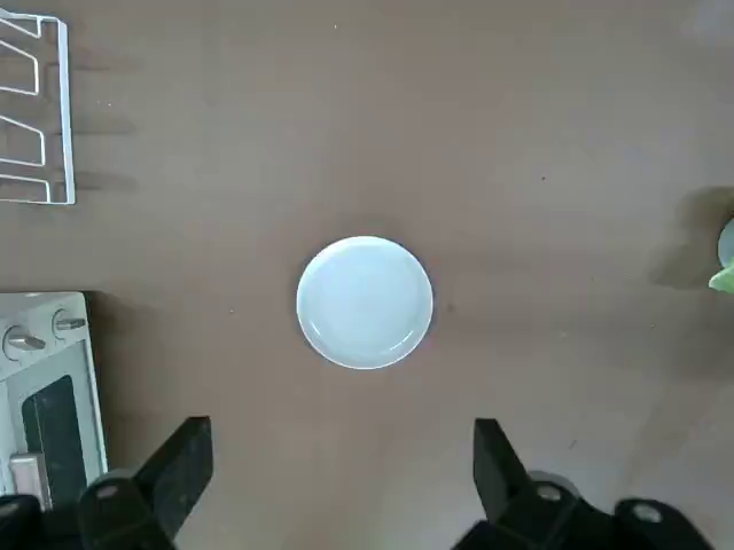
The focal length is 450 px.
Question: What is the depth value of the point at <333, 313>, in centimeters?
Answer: 61.5 centimeters

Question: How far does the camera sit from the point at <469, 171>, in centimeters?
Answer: 59.6 centimeters

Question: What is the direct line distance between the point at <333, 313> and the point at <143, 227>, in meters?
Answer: 0.283 meters

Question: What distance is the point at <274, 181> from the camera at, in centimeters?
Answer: 59.5 centimeters

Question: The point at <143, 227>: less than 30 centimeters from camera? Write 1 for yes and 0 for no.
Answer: 0

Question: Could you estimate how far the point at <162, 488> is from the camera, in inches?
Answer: 4.3 inches

